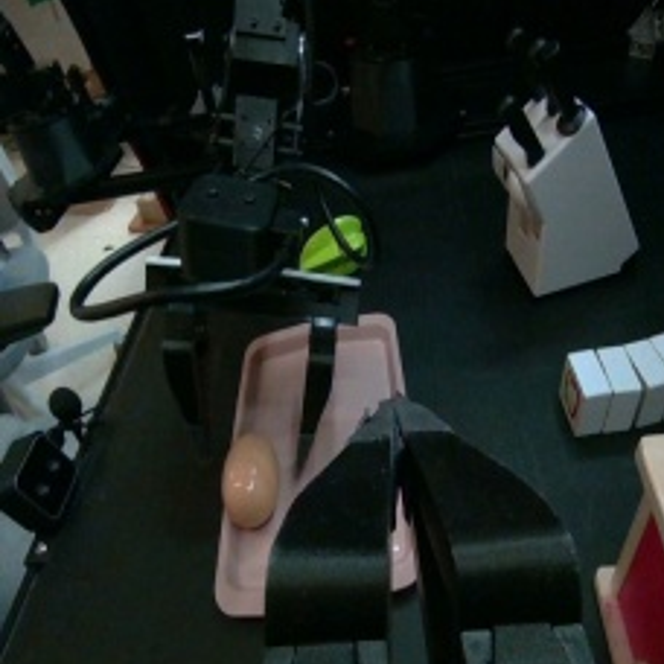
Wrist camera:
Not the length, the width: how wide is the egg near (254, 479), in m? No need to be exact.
It measures about 0.04 meters.
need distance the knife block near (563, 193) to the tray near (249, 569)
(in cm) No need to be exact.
I get 34 centimeters.
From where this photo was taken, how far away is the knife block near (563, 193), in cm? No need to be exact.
Approximately 39 centimeters.
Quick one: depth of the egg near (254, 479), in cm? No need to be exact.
32 centimeters.
